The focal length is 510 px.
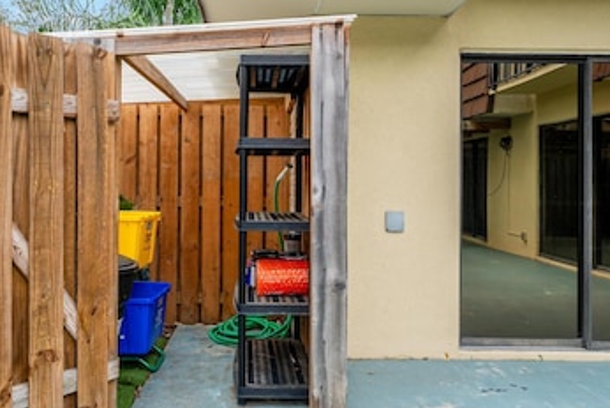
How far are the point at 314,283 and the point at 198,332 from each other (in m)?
2.10

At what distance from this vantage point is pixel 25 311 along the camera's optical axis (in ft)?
6.96

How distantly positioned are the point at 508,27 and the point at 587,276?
75.4 inches

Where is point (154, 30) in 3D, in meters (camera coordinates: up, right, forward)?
(0.88, -0.77, 2.48)

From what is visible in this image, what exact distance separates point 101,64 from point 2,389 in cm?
148

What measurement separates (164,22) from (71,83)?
6932 mm

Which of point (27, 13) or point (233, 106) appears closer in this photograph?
point (233, 106)

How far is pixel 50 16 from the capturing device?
855 centimetres

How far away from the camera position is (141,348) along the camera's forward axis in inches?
138

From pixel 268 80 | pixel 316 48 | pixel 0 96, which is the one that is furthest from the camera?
pixel 268 80

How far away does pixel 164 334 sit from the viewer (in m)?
4.32

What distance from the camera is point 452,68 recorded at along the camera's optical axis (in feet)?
12.7

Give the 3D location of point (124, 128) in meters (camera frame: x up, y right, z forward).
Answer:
(0.70, -1.68, 4.55)

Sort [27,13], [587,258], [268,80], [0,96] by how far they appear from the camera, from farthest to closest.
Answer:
[27,13]
[587,258]
[268,80]
[0,96]

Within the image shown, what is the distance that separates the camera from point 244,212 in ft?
9.61

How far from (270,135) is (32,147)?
2.80 metres

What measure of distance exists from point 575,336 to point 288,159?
2707 millimetres

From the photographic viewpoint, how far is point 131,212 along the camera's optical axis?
3.82 m

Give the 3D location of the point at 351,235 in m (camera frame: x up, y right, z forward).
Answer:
(-0.23, 0.32, 3.85)

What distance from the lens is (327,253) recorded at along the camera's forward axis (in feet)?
8.68

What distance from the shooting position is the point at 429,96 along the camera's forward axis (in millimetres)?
3863

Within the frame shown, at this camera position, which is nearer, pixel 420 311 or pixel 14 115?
pixel 14 115
